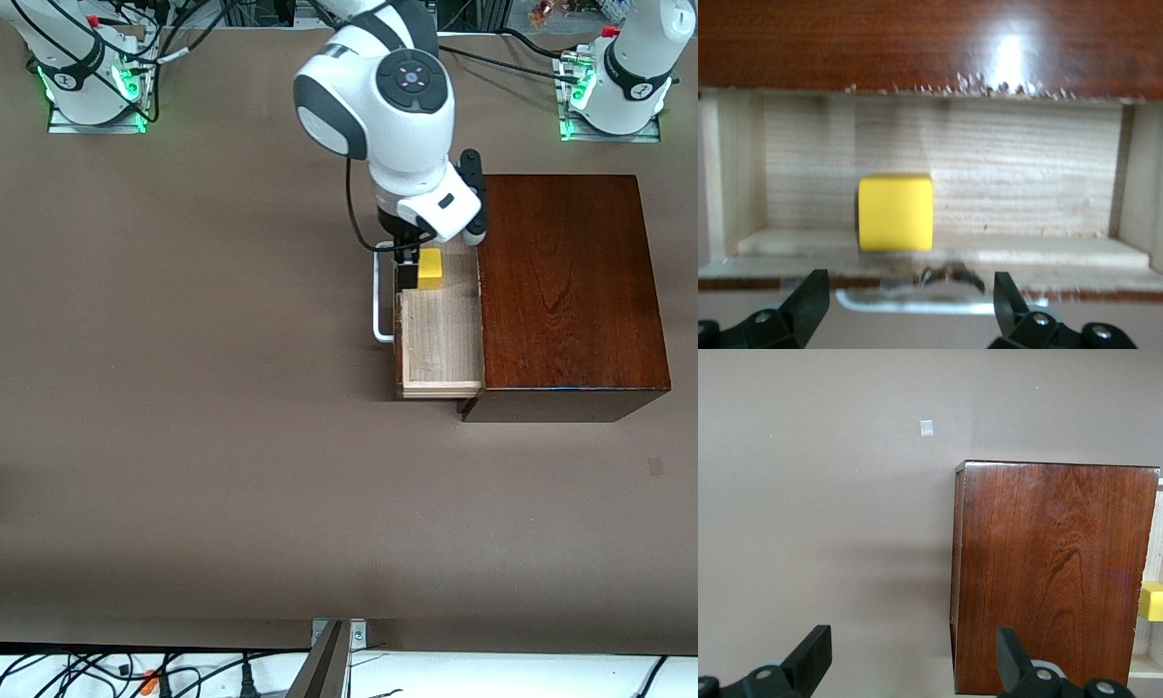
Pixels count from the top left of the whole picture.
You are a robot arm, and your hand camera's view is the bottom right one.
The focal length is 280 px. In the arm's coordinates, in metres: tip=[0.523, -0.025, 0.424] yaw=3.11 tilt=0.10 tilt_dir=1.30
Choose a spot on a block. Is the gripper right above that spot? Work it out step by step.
Block: at (1151, 601)
Where the gripper would land: (932, 519)
Gap right in the picture ≈ 0.344 m
Gap up in the picture ≈ -0.110 m
Picture right, in the arm's axes = (cos(yaw), sin(yaw)) = (cos(3.11), sin(3.11)) = (-1.000, 0.032)
Picture up, in the arm's axes = (-sin(yaw), cos(yaw)) = (-0.032, -1.000)
Move = gap right × picture right + gap up × picture up = 0.344 × (-1.000, 0.032) + (-0.110) × (-0.032, -1.000) = (-0.340, 0.121) m
Target = tip + move = (0.523, -0.025) + (-0.340, 0.121) = (0.183, 0.096) m
Length of the move = √((-0.340)² + 0.121²) = 0.361 m
Lined up (within 0.02 m)? 0.361 ≥ 0.02, so no
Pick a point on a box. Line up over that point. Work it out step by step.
Box: at (1055, 567)
Where the gripper would land: (932, 519)
Gap right in the picture ≈ 0.172 m
Gap up in the picture ≈ -0.038 m
Picture right, in the arm's axes = (cos(yaw), sin(yaw)) = (cos(3.11), sin(3.11)) = (-1.000, 0.032)
Picture up, in the arm's axes = (-sin(yaw), cos(yaw)) = (-0.032, -1.000)
Move = gap right × picture right + gap up × picture up = 0.172 × (-1.000, 0.032) + (-0.038) × (-0.032, -1.000) = (-0.171, 0.044) m
Target = tip + move = (0.523, -0.025) + (-0.171, 0.044) = (0.352, 0.019) m
Length of the move = √((-0.171)² + 0.044²) = 0.177 m
Lined up before the move (within 0.02 m)? 0.177 ≥ 0.02, so no
